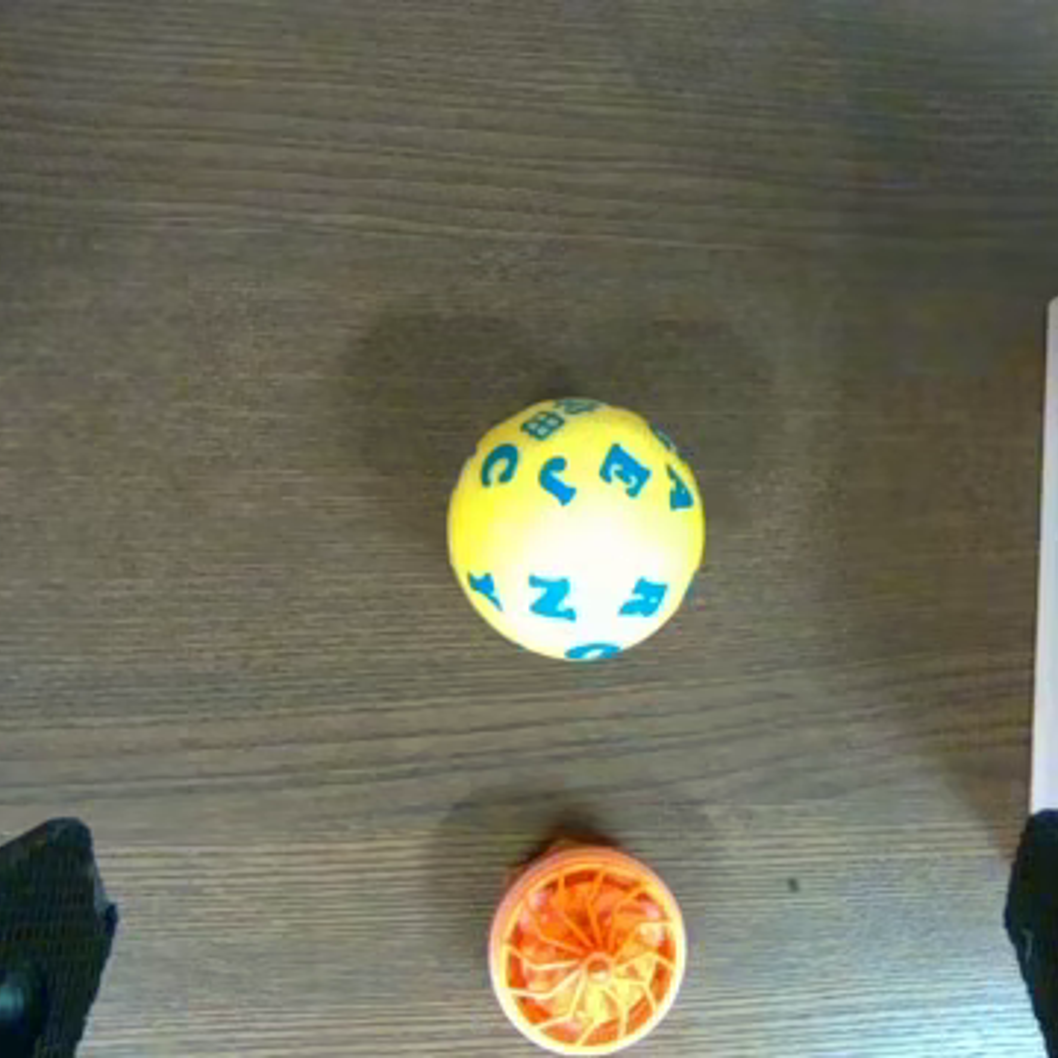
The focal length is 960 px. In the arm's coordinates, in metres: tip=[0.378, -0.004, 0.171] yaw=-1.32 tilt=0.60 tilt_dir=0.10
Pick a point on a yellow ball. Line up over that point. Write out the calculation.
Yellow ball: pixel (574, 512)
Going straight down, the gripper lands at: (498, 735)
Gap right in the picture ≈ 0.014 m
Gap up in the picture ≈ 0.055 m
Picture right, in the arm's axes = (cos(yaw), sin(yaw)) = (cos(-1.32), sin(-1.32)) = (0.248, -0.969)
Picture up, in the arm's axes = (-sin(yaw), cos(yaw)) = (0.969, 0.248)
Move = gap right * picture right + gap up * picture up = 0.014 * (0.248, -0.969) + 0.055 * (0.969, 0.248) = (0.057, 0.000) m
Goal = tip + move = (0.378, -0.004) + (0.057, 0.000) = (0.435, -0.004) m
Length of the move = sqrt(0.057^2 + 0.000^2) = 0.057 m
Lined up before moving (within 0.02 m)? 0.057 >= 0.02, so no
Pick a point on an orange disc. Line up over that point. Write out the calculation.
Orange disc: pixel (586, 950)
Going straight down, the gripper lands at: (498, 735)
Gap right in the picture ≈ 0.023 m
Gap up in the picture ≈ -0.052 m
Picture right, in the arm's axes = (cos(yaw), sin(yaw)) = (cos(-1.32), sin(-1.32)) = (0.248, -0.969)
Picture up, in the arm's axes = (-sin(yaw), cos(yaw)) = (0.969, 0.248)
Move = gap right * picture right + gap up * picture up = 0.023 * (0.248, -0.969) + (-0.052) * (0.969, 0.248) = (-0.045, -0.035) m
Goal = tip + move = (0.378, -0.004) + (-0.045, -0.035) = (0.333, -0.039) m
Length of the move = sqrt((-0.045)^2 + (-0.035)^2) = 0.057 m
Lined up before moving (within 0.02 m)? 0.057 >= 0.02, so no
